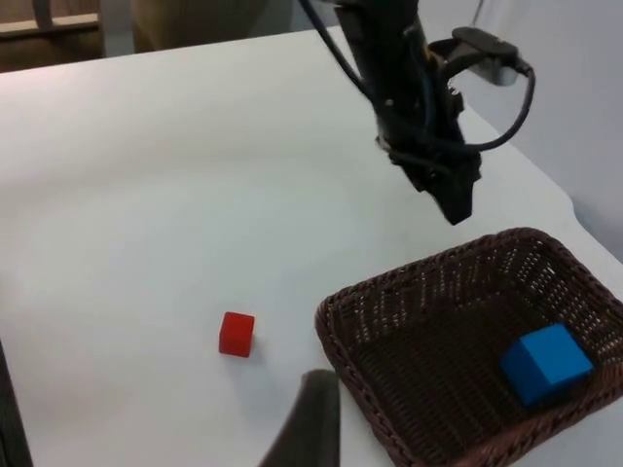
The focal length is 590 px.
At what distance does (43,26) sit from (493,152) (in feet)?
5.860

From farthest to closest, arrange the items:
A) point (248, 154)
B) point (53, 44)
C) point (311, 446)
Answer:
point (53, 44)
point (248, 154)
point (311, 446)

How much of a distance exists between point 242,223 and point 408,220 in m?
0.208

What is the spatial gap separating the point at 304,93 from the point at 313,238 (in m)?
0.293

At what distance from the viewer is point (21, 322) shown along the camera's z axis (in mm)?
566

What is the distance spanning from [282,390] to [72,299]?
228 mm

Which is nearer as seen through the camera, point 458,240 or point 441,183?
point 441,183

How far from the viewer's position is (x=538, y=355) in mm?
551

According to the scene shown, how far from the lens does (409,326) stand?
62.1 centimetres

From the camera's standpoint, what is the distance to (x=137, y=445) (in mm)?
507

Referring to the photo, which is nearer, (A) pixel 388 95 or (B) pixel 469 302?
(A) pixel 388 95

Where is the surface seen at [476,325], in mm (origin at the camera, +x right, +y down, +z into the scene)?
(178, 81, 636)

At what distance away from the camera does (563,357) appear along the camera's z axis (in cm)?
55.4

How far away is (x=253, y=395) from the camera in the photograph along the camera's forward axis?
1.817ft

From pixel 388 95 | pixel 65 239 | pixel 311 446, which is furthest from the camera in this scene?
pixel 65 239

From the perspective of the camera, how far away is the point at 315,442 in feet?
0.279

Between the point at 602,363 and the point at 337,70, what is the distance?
580 millimetres

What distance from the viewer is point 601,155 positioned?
2.502 ft

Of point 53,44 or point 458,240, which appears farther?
point 53,44

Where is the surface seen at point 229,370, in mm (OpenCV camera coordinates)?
(-77, 115, 567)

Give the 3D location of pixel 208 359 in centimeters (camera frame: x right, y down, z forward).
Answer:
(-9.8, 10.6, 57.2)

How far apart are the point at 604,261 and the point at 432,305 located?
267mm

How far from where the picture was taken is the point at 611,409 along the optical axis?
605 mm
